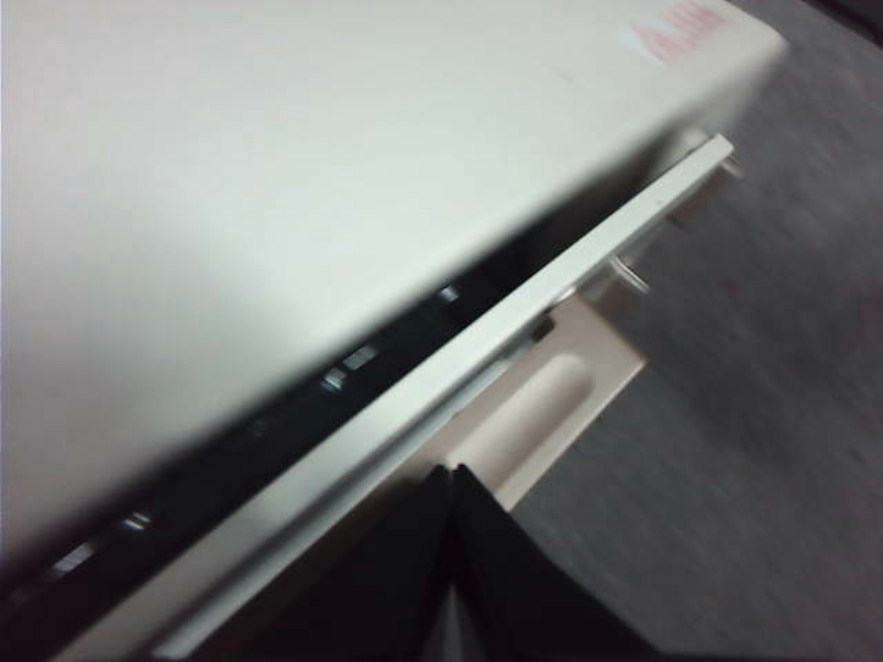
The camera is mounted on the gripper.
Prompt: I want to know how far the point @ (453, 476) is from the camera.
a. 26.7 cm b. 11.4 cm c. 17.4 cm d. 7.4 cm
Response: b

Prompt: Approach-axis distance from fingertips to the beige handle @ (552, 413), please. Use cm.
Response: 1.8 cm

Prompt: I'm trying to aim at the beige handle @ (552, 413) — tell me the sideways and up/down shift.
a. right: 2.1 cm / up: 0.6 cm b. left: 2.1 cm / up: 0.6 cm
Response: a

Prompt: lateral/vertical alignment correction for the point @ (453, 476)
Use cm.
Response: Left: 0.1 cm / up: 0.7 cm

